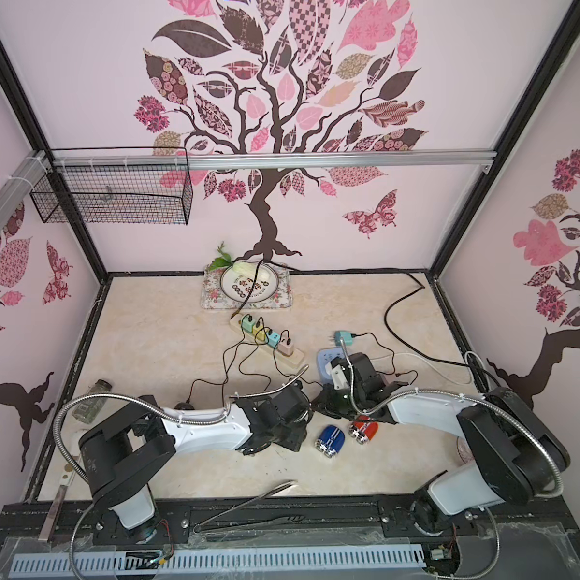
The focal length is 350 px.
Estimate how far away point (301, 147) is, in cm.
94.9
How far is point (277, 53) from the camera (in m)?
0.77
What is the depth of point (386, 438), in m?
0.87
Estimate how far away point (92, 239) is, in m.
1.14
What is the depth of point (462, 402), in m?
0.52
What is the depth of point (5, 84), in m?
0.77
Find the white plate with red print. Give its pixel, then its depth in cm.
(237, 286), 118.2 cm
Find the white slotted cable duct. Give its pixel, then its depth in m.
(140, 562), 0.736 m
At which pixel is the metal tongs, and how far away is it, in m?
(205, 524), 0.740 m
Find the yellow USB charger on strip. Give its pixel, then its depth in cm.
(259, 336), 99.2 cm
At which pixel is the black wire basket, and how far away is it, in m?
(109, 185), 0.955 m
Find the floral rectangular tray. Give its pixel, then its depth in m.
(212, 296), 1.159 m
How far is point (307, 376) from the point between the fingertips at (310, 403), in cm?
9.1
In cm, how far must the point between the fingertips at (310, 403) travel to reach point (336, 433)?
10.1
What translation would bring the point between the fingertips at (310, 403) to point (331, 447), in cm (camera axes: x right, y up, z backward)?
3.8, -7.9, 8.6
